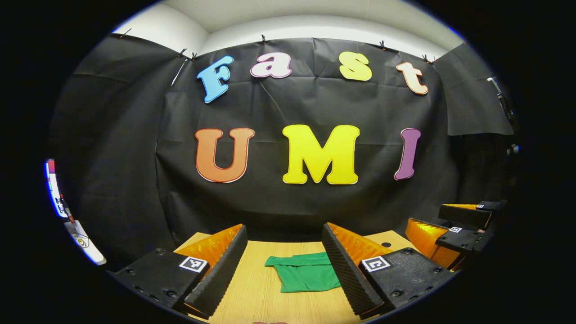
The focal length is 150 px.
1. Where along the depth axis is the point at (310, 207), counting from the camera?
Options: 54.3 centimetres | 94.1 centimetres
54.3 centimetres
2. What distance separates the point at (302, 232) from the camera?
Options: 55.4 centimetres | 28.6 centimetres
55.4 centimetres
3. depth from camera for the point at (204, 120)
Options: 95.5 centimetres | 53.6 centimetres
53.6 centimetres
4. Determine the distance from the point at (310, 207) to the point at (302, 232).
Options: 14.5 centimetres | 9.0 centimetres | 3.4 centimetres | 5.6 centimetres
14.5 centimetres
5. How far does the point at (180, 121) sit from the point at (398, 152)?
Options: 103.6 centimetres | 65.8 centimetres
103.6 centimetres
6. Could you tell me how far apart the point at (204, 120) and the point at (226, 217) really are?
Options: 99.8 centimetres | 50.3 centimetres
50.3 centimetres
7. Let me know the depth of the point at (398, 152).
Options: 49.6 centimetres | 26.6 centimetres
49.6 centimetres
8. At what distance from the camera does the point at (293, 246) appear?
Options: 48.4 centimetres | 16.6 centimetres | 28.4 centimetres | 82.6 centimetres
48.4 centimetres
